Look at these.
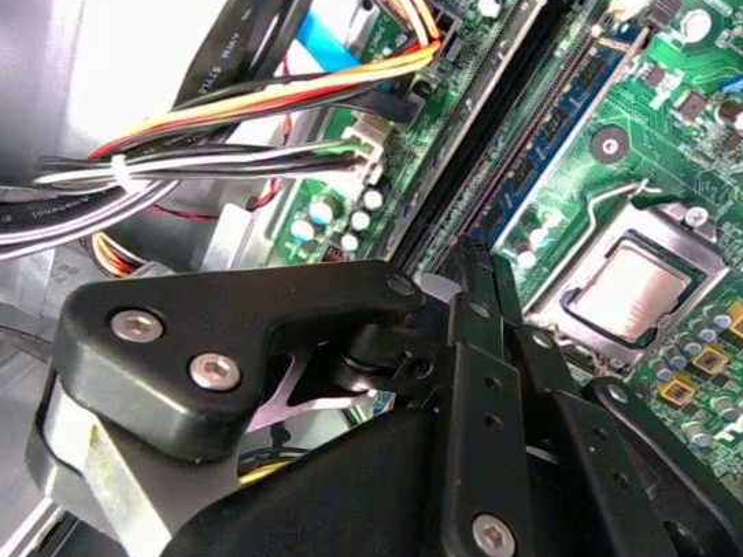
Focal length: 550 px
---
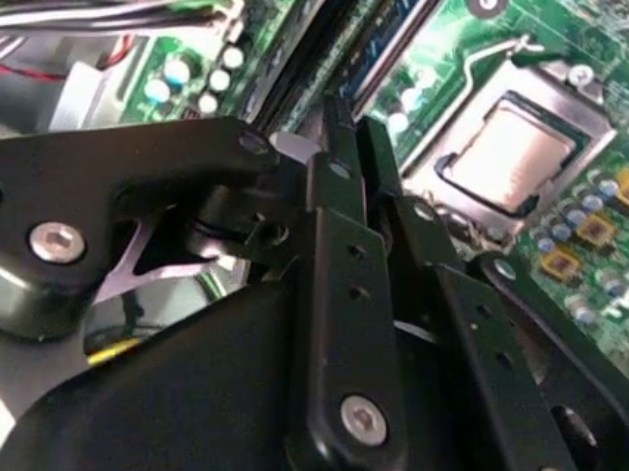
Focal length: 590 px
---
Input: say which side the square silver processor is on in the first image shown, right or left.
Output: Right.
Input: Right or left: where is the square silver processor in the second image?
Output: Right.
